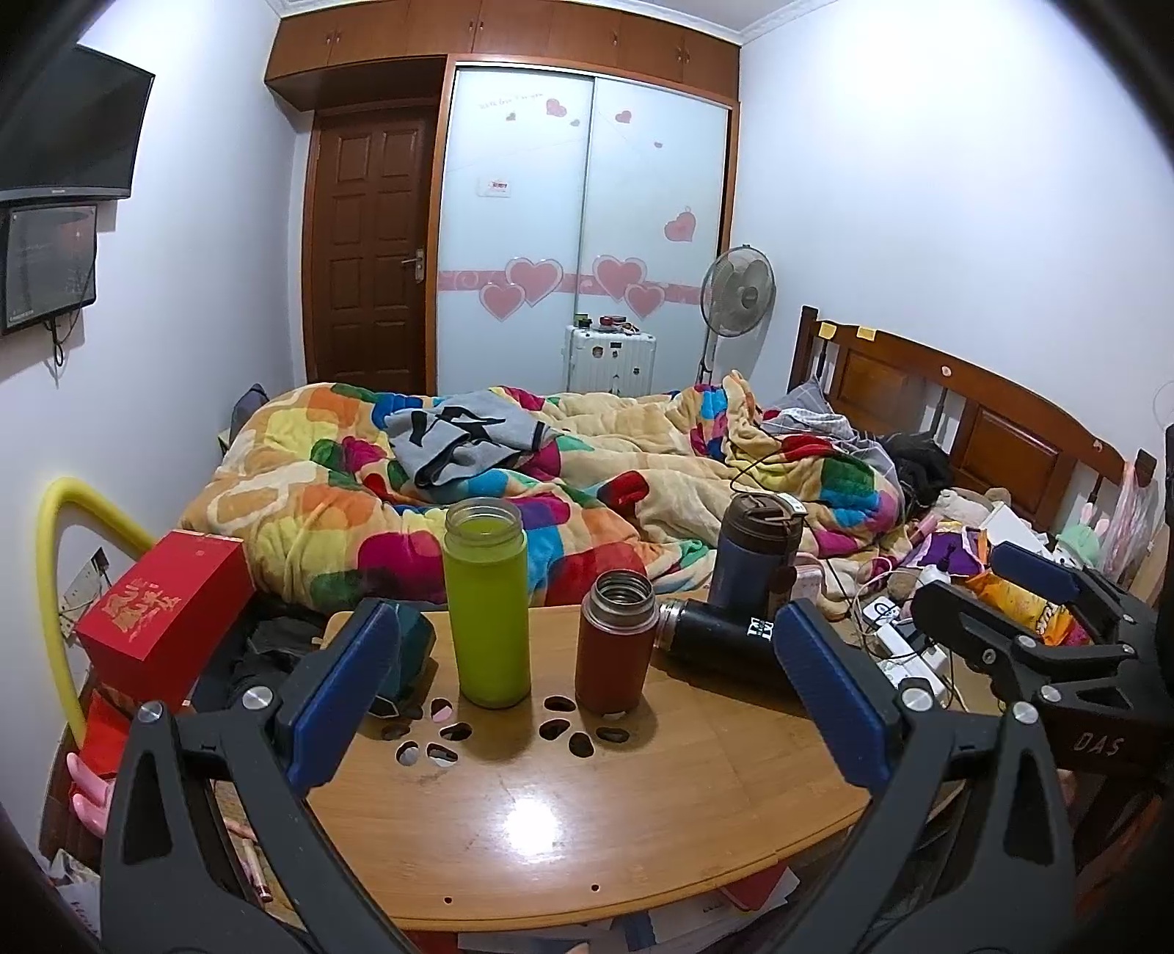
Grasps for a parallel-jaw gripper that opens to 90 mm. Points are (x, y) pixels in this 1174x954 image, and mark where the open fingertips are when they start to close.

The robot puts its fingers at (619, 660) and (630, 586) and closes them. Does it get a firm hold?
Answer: Yes

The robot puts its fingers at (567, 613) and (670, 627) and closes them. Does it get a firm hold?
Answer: Yes

